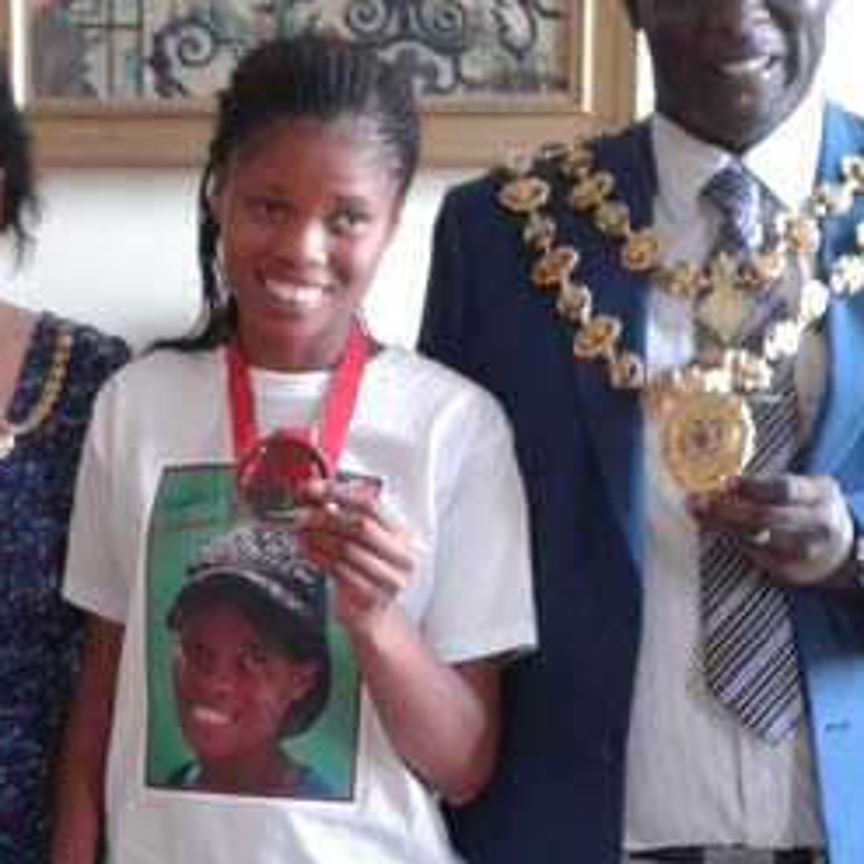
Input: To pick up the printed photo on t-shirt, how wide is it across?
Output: around 0.14 metres
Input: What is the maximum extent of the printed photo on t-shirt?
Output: around 0.25 metres
